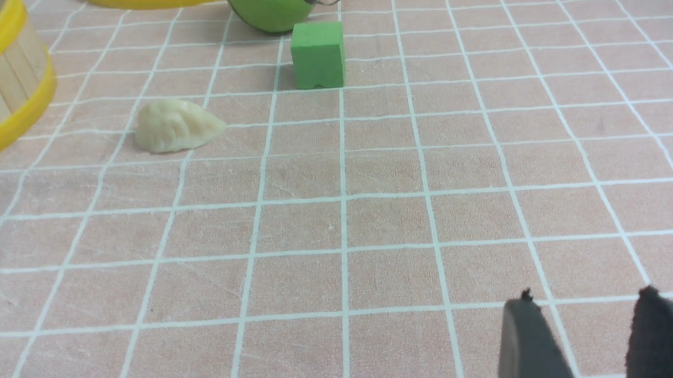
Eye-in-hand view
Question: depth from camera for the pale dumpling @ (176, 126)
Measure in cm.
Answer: 36.6 cm or so.

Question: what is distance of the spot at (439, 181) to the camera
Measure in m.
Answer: The spot at (439, 181) sits about 0.331 m away.

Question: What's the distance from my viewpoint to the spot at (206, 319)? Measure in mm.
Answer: 271 mm from the camera.

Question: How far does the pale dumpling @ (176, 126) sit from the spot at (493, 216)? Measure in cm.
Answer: roughly 20.4 cm

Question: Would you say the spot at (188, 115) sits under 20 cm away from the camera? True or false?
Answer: False.

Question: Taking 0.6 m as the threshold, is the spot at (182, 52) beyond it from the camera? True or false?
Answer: False.

